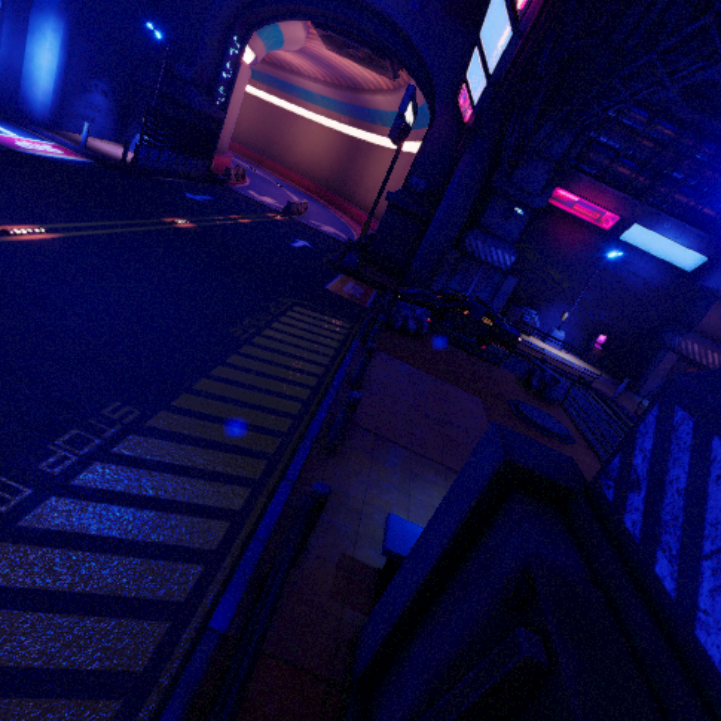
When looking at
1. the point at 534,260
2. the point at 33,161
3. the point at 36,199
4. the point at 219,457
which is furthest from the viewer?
the point at 534,260

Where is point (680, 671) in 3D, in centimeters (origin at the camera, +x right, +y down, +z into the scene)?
(135, 132, 199)

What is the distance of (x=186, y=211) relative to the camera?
2003 centimetres

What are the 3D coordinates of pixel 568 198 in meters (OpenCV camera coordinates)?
(11.38, -8.82, 26.67)

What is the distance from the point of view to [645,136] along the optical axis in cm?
2423

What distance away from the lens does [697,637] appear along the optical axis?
6.72 feet

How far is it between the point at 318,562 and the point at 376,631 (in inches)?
53.9

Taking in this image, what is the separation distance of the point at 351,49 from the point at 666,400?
118 feet

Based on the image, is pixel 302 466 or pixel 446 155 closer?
pixel 302 466

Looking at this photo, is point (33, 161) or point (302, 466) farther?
point (33, 161)

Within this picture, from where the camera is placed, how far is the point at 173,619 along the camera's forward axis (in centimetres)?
426

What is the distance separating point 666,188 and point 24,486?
30415 mm

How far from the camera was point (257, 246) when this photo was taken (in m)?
20.0

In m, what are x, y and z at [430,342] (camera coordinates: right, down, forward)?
(2.46, -0.60, 16.96)

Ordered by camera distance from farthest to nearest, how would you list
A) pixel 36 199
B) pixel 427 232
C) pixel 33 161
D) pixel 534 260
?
1. pixel 534 260
2. pixel 427 232
3. pixel 33 161
4. pixel 36 199

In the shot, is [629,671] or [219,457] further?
[219,457]

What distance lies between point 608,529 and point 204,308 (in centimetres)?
1019

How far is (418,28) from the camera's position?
2490 centimetres

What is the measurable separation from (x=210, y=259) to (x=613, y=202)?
21894mm

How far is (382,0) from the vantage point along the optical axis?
24.7 metres

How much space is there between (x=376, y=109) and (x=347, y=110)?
764cm

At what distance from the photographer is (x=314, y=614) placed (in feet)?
15.5

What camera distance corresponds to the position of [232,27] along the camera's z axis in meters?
28.1
